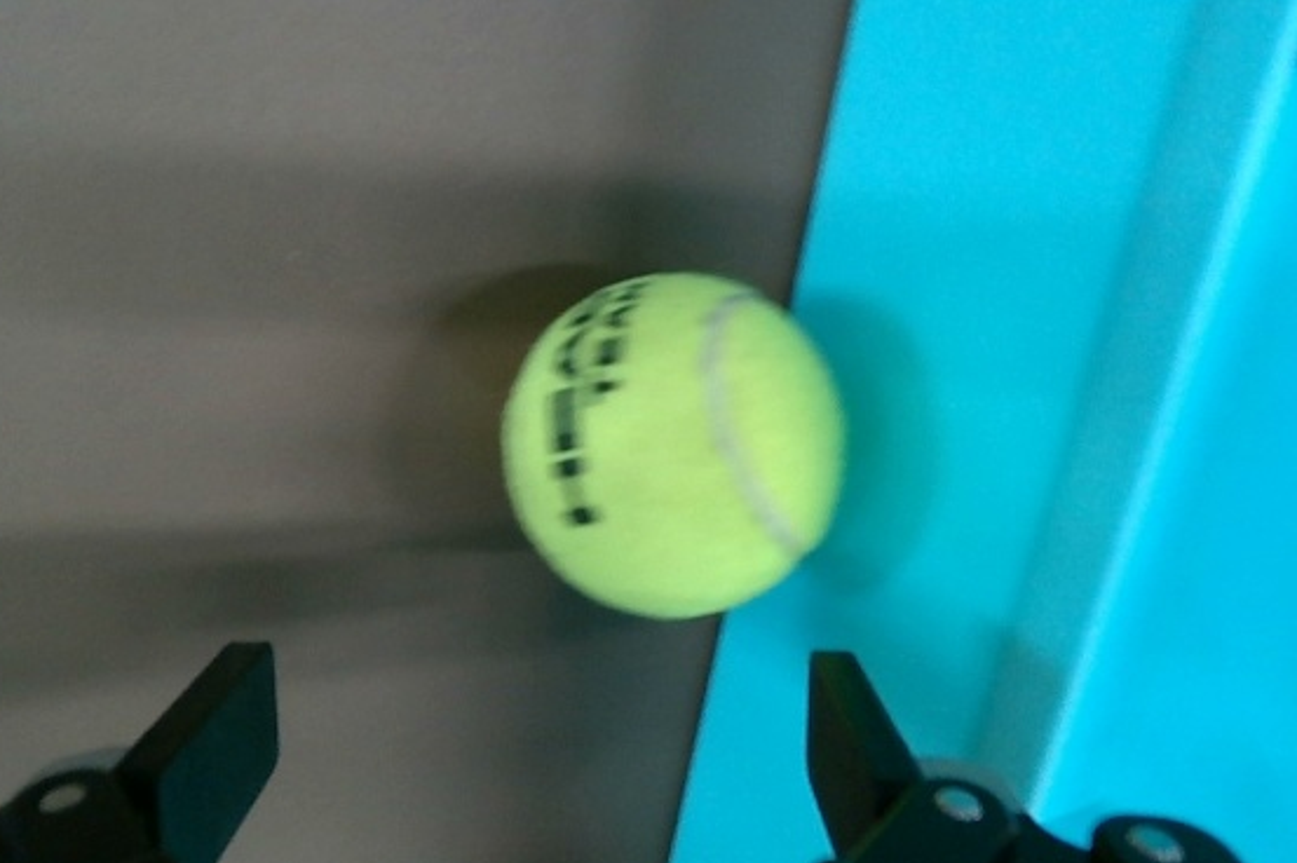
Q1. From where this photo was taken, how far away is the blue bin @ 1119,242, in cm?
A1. 14.4 cm

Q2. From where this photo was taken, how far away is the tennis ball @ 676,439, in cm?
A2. 15.6 cm

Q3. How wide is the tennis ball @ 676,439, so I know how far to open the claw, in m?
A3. 0.064 m

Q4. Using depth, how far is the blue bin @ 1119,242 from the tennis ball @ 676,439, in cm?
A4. 7.8 cm

